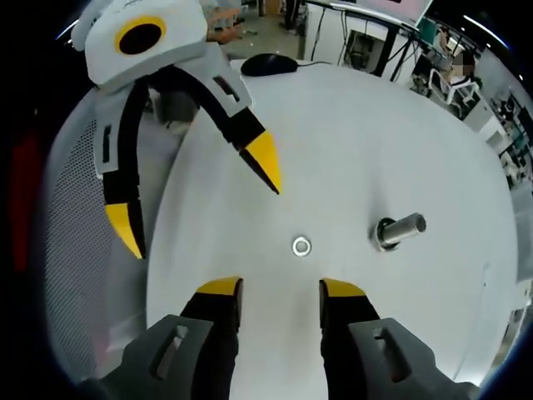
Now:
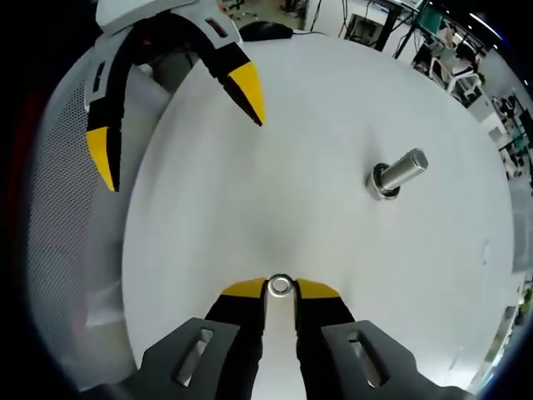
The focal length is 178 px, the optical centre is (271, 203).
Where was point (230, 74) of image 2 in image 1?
[247, 148]
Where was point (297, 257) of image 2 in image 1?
[307, 305]
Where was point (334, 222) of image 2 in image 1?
[340, 274]
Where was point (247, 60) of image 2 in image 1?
[262, 129]
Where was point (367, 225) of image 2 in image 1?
[369, 274]
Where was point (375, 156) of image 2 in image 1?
[380, 210]
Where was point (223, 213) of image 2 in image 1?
[242, 270]
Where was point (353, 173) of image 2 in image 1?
[358, 227]
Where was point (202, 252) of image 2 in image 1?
hidden
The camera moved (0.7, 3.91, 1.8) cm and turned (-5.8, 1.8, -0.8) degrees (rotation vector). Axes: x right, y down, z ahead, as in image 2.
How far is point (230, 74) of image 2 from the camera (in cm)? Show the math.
In image 1: (247, 148)
Lens distortion: too large to triangulate
Depth by eye: about 10.2 cm
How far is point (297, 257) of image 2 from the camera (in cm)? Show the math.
In image 1: (307, 305)
Lens distortion: too large to triangulate
Depth by eye: about 14.1 cm
